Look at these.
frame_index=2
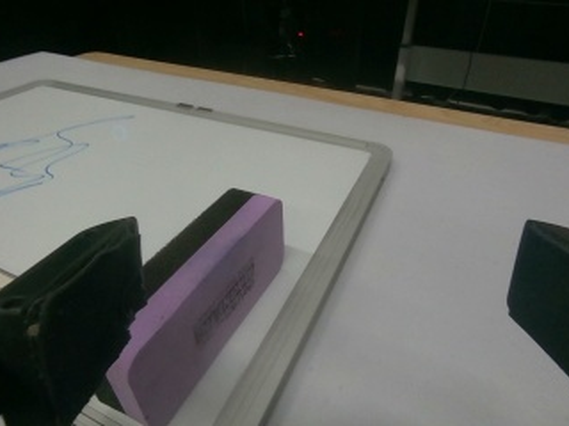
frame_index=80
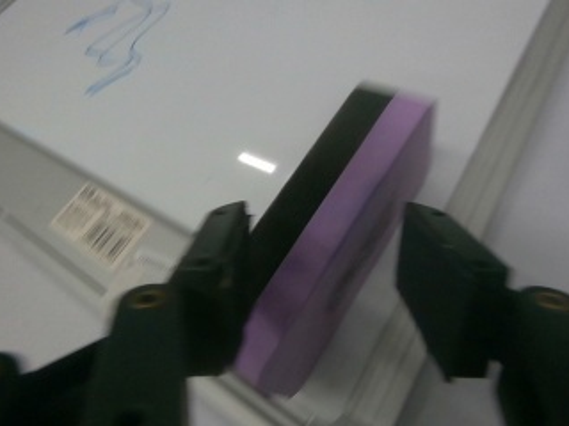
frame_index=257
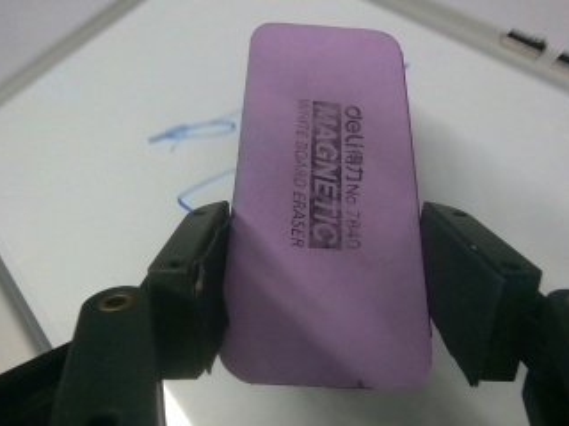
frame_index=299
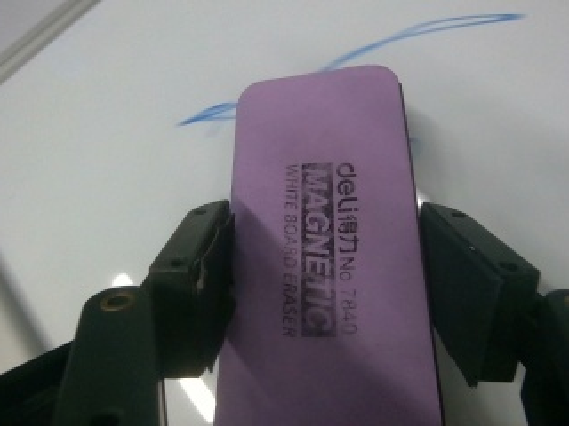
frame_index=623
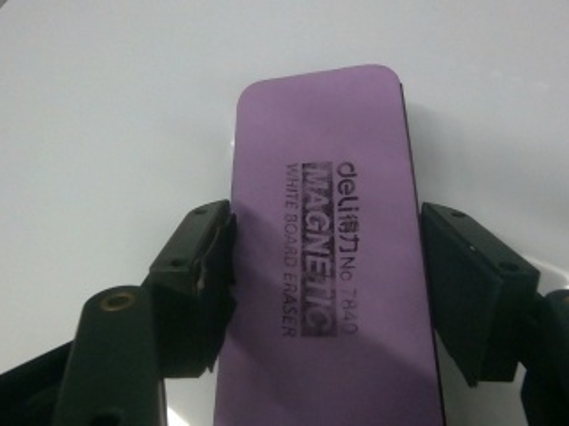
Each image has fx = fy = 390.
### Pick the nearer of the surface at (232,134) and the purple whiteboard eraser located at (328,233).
The purple whiteboard eraser located at (328,233).

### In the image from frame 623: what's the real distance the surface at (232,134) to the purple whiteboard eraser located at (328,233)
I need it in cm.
8.3 centimetres.

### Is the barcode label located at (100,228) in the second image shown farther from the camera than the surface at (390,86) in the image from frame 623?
Yep.

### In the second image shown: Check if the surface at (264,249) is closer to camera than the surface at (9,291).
Yep.

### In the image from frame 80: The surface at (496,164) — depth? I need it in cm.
16.8 centimetres.

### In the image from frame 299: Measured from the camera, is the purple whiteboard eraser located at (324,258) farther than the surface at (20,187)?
Nope.

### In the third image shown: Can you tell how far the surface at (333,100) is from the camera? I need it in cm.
11.0 centimetres.

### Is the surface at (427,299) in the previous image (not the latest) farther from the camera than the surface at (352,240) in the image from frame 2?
Nope.

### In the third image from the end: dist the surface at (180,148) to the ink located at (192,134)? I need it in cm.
1.0 centimetres.

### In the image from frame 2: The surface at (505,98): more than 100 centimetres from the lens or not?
Yep.

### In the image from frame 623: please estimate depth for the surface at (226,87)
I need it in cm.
16.3 centimetres.

